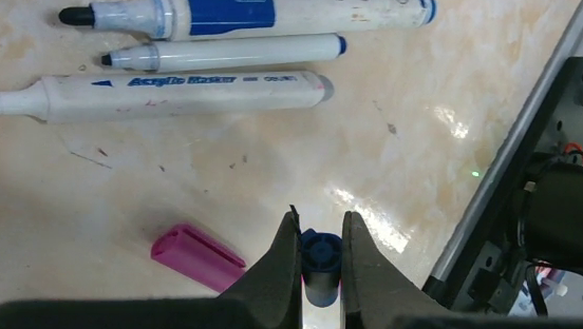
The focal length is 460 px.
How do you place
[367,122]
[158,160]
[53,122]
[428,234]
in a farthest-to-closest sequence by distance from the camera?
[428,234] → [367,122] → [158,160] → [53,122]

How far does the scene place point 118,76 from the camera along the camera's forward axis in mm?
130

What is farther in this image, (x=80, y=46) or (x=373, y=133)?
(x=373, y=133)

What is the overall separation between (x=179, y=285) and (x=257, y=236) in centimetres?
3.3

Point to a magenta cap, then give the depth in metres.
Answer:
(196, 257), 0.151 metres

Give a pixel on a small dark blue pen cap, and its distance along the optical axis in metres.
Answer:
(322, 267), 0.117 metres

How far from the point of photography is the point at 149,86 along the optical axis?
0.131 m

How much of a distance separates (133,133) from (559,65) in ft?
0.876

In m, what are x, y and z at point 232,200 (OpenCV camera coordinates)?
(-0.021, 0.013, 0.166)

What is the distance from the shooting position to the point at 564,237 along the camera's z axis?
0.785 feet

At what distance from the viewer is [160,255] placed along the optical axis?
145 mm

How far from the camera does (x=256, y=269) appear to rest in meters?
0.098

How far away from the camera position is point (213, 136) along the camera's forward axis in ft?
0.513

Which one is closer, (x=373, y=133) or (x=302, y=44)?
(x=302, y=44)

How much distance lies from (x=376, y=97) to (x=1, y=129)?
0.135 meters

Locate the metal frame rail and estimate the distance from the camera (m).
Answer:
[559,57], 0.280 m

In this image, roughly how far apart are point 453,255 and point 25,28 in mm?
225

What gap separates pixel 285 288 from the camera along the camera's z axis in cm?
8.9

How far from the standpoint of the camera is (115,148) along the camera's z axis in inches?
5.49

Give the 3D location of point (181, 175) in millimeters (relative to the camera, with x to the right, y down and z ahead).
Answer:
(-36, 4, 153)
